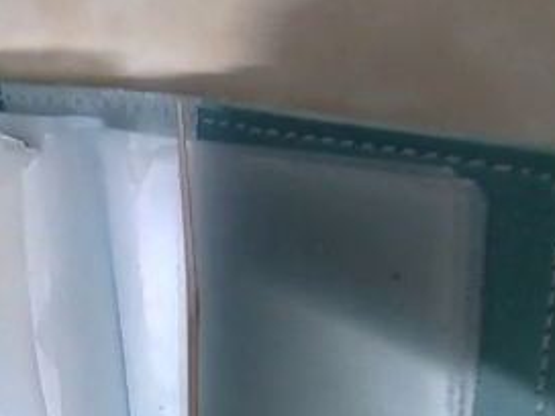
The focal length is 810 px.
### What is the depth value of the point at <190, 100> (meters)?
0.131 meters.

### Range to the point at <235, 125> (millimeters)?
Its depth is about 129 millimeters.

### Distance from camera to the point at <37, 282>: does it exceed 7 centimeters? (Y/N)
Y

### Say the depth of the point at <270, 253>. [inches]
About 5.3 inches.

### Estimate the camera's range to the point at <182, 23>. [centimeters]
I'd say 12.7 centimeters.

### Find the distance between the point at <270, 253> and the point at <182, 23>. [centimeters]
Close to 4.0 centimeters.

